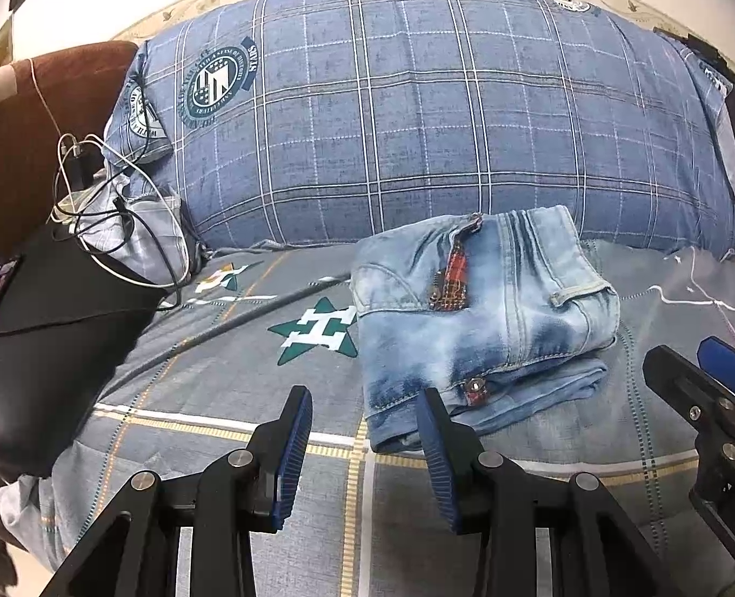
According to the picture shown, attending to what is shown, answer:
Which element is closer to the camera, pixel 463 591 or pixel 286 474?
pixel 286 474

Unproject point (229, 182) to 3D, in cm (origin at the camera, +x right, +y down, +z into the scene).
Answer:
(-20.6, -17.8, 45.5)

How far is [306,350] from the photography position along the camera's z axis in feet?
0.971

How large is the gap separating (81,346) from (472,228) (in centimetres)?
43.0

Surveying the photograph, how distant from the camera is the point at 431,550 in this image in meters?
0.156

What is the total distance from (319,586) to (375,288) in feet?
0.706

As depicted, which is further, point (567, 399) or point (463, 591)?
point (567, 399)

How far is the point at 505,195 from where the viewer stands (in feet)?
1.400

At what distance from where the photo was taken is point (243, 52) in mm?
391

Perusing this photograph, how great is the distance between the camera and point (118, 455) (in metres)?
0.215

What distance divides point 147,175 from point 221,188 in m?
0.150

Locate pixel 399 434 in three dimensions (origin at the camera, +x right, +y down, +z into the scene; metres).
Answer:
(0.020, 0.083, 0.191)

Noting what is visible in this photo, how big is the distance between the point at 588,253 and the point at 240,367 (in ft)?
1.487

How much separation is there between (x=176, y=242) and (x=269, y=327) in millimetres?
252

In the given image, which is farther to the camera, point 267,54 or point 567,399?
point 267,54

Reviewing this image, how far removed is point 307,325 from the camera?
325mm

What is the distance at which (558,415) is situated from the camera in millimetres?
208

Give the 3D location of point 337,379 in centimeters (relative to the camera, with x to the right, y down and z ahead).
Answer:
(-2.4, 6.5, 26.6)

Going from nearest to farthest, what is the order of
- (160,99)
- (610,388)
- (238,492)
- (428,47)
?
1. (238,492)
2. (610,388)
3. (428,47)
4. (160,99)

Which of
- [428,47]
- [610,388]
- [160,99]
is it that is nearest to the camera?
[610,388]

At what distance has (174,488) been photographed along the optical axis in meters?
0.066

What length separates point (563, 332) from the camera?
186mm

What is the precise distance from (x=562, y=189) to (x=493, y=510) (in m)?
0.482
